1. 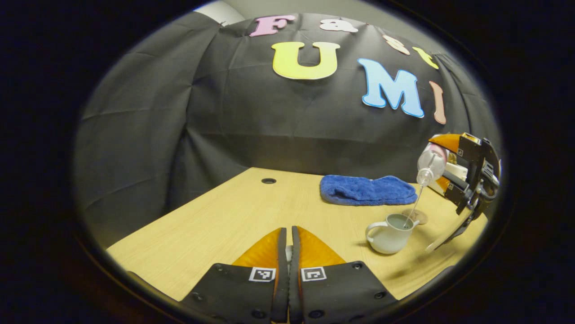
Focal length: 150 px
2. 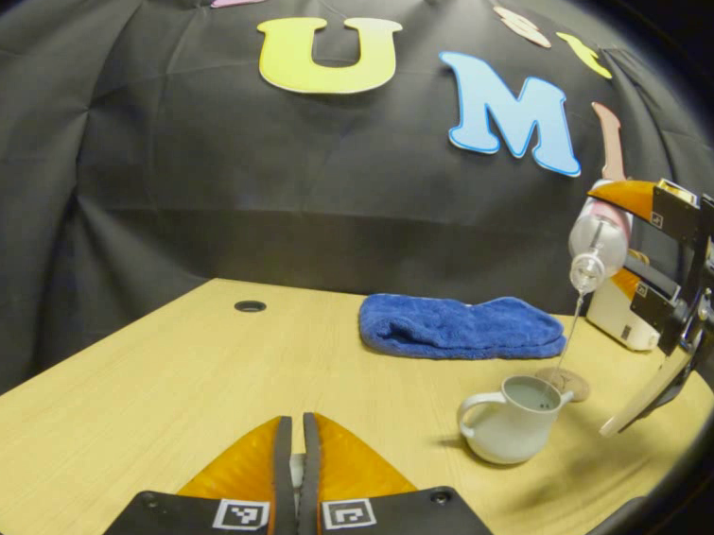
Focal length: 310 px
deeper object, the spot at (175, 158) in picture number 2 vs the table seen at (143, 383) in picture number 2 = the spot at (175, 158) in picture number 2
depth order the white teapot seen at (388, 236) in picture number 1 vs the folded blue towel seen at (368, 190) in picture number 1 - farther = the folded blue towel
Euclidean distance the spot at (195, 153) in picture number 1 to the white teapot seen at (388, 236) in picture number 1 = 0.890m
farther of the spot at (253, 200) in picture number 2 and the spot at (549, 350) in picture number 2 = the spot at (253, 200) in picture number 2
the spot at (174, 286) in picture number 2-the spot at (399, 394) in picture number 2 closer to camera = the spot at (399, 394) in picture number 2
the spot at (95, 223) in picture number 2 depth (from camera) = 0.555m
